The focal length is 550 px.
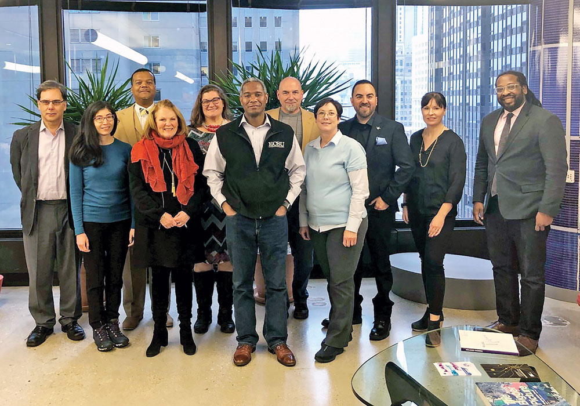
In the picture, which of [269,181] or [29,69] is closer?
[269,181]

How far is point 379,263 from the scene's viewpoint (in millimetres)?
3818

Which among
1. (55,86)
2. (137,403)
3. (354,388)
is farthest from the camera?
(55,86)

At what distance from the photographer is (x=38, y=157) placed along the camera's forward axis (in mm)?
3715

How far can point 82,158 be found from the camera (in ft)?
11.5

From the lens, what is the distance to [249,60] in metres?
5.38

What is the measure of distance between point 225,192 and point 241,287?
0.60 m

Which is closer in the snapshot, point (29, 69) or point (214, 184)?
point (214, 184)

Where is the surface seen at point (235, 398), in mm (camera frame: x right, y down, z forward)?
(-293, 1057, 2971)

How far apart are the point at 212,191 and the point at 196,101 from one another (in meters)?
0.79

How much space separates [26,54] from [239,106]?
2.25 metres

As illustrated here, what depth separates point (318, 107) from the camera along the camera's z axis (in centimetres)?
344

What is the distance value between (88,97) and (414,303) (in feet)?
10.2

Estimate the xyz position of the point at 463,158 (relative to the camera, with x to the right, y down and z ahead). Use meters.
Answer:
(1.14, -0.29, 3.63)

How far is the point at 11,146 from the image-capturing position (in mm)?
3795

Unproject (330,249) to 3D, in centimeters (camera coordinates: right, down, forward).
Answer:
(25, 29, 340)

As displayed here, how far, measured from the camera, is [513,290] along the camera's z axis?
375 cm

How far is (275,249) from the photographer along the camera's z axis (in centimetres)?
339

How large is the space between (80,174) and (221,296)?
4.19ft

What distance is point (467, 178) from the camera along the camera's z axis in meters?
5.36

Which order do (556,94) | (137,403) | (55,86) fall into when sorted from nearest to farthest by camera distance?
1. (137,403)
2. (55,86)
3. (556,94)

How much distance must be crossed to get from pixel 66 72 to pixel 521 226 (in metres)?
4.22

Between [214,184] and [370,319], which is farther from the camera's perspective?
[370,319]
